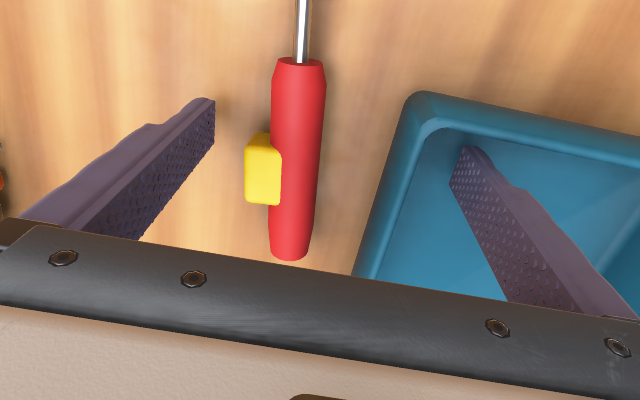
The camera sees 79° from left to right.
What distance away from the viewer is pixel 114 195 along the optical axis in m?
0.111

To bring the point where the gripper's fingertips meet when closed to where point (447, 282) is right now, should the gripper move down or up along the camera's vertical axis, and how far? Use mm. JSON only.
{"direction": "down", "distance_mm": 86}

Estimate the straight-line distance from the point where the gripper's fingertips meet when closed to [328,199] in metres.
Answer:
0.048

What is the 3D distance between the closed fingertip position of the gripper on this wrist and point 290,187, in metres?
0.034

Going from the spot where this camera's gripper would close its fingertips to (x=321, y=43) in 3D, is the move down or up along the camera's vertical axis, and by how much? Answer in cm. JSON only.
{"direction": "up", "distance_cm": 5.0}

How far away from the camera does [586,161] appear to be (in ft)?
0.706

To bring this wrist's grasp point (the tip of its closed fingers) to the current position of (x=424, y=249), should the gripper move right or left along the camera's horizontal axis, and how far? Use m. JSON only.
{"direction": "right", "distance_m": 0.059}

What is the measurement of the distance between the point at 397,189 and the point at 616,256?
16.3cm

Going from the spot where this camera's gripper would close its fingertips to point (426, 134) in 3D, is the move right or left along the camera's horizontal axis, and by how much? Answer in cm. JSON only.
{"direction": "right", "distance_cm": 3.7}

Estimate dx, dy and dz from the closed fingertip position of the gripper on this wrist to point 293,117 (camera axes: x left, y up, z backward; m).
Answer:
(0.022, 0.010, 0.017)

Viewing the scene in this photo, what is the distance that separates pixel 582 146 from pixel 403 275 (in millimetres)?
134

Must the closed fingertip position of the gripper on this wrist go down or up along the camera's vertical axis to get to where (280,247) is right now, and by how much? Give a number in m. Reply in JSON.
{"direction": "down", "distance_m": 0.058}

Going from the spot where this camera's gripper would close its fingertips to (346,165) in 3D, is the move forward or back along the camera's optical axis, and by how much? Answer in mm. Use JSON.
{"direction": "forward", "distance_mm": 25}

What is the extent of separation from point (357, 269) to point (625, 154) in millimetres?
147

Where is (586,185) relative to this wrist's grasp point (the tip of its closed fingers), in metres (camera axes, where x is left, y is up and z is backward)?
(-0.144, -0.022, -0.017)

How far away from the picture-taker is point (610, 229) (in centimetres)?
23.6

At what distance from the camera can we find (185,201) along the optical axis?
25.0 centimetres

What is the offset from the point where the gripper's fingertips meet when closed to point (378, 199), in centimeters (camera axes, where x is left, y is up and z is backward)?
(-2.5, -3.0, -1.6)

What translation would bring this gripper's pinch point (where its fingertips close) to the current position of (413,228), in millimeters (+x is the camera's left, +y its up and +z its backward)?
(-50, -48, -38)

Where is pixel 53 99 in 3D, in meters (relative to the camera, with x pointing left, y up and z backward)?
(0.151, 0.057, -0.221)
